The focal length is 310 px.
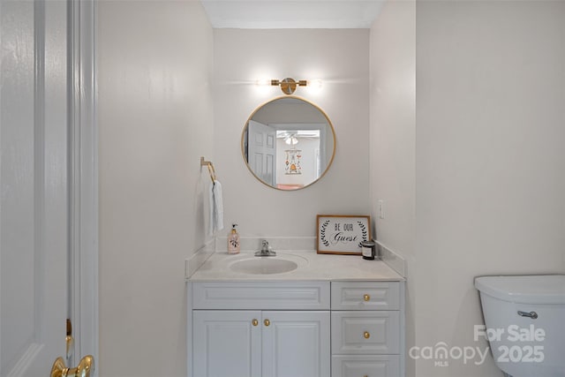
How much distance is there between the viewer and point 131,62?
1028mm

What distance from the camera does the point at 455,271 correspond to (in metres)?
1.46

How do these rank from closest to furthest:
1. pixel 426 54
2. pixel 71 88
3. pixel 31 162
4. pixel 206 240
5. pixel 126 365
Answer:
pixel 31 162 → pixel 71 88 → pixel 126 365 → pixel 426 54 → pixel 206 240

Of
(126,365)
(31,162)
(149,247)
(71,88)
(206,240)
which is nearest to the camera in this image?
(31,162)

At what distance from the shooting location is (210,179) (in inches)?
83.3

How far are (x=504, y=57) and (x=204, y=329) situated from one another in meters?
1.98

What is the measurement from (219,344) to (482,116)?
171 centimetres

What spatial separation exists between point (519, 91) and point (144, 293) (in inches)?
72.7

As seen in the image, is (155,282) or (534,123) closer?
(155,282)

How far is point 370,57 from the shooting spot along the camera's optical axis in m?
2.21

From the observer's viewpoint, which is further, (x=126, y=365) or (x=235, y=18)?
(x=235, y=18)

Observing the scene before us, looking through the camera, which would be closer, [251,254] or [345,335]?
[345,335]

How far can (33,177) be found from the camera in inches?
20.3

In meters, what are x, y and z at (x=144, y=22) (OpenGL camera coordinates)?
(-0.50, 0.60, -1.13)

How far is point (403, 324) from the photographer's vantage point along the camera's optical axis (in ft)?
5.21

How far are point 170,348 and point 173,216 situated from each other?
0.57 m

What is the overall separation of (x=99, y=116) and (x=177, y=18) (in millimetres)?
914

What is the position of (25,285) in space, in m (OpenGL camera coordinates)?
(-0.41, -0.15, -0.49)

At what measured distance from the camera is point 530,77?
57.8 inches

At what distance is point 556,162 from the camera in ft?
4.83

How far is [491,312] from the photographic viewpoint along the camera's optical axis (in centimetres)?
138

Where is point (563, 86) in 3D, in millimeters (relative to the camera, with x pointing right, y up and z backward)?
(1324, 478, -1469)

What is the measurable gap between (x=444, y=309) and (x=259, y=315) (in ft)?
2.93
